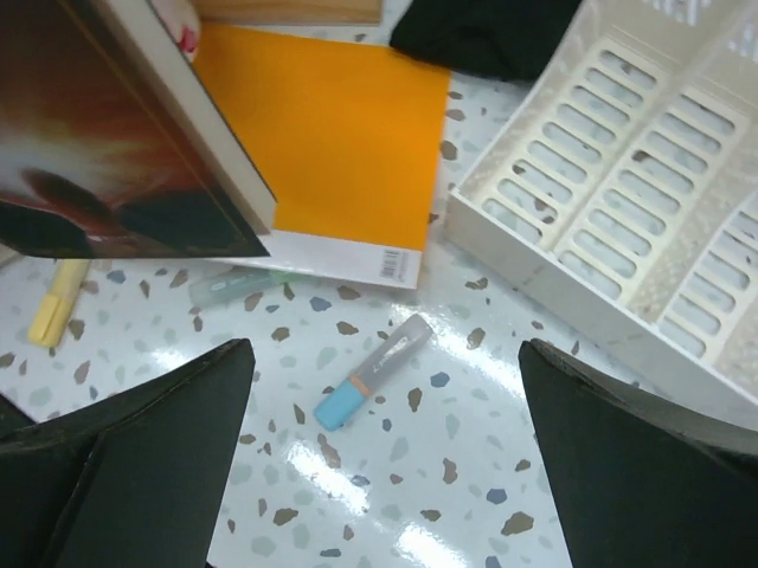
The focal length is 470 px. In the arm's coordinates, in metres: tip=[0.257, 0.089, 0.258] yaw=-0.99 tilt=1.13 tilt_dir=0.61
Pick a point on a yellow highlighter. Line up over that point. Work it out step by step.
Yellow highlighter: at (45, 331)
Going straight down, the gripper lands at: (405, 387)
Error right in the image ≈ -0.308 m
Error up in the image ≈ 0.046 m
Image right, in the arm's axes = (cos(yaw), sin(yaw)) = (cos(-0.99), sin(-0.99)) = (0.549, -0.836)
Image up, in the arm's axes = (-sin(yaw), cos(yaw)) = (0.836, 0.549)
Move = error right × image right + error up × image up = -0.308 × (0.549, -0.836) + 0.046 × (0.836, 0.549) = (-0.131, 0.283) m
Target = tip + move = (0.257, 0.089) + (-0.131, 0.283) = (0.126, 0.372) m
Length of the move = √((-0.131)² + 0.283²) = 0.312 m
Lined up before moving (within 0.02 m)? 0.312 ≥ 0.02, so no
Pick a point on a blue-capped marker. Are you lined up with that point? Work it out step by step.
Blue-capped marker: at (409, 337)
Going straight down, the gripper lands at: (405, 387)
Error right in the image ≈ 0.004 m
Error up in the image ≈ 0.039 m
Image right, in the arm's axes = (cos(yaw), sin(yaw)) = (cos(-0.99), sin(-0.99)) = (0.549, -0.836)
Image up, in the arm's axes = (-sin(yaw), cos(yaw)) = (0.836, 0.549)
Move = error right × image right + error up × image up = 0.004 × (0.549, -0.836) + 0.039 × (0.836, 0.549) = (0.035, 0.018) m
Target = tip + move = (0.257, 0.089) + (0.035, 0.018) = (0.292, 0.107) m
Length of the move = √(0.035² + 0.018²) = 0.039 m
Lined up (within 0.02 m)? 0.039 ≥ 0.02, so no
